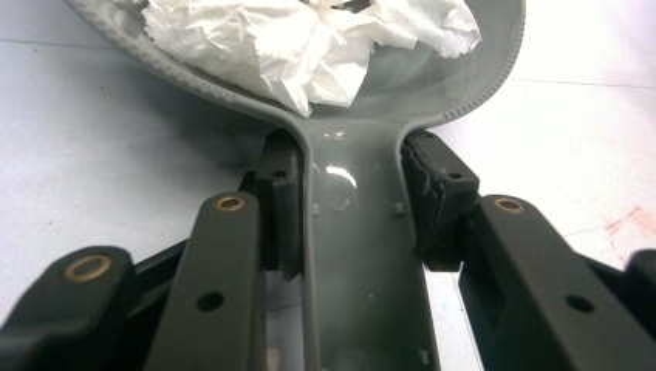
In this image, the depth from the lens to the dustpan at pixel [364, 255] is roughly 9 centimetres.
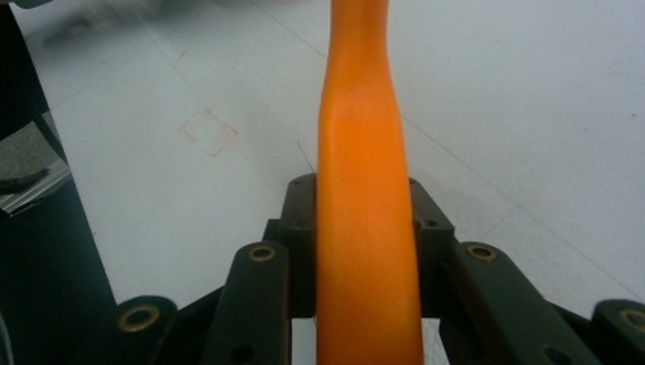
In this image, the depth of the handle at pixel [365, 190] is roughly 8 centimetres.
